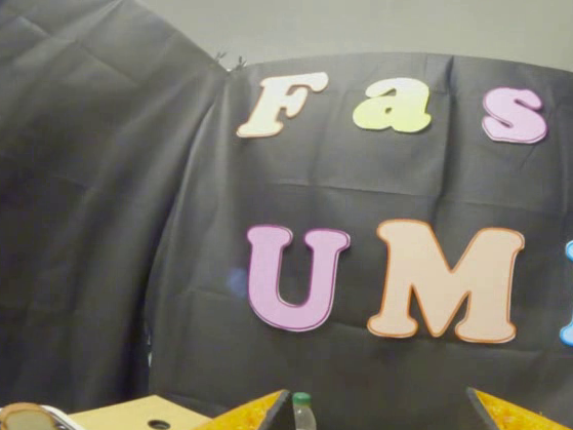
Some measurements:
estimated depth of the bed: bed not visible
pixel of the green cap: 302,399
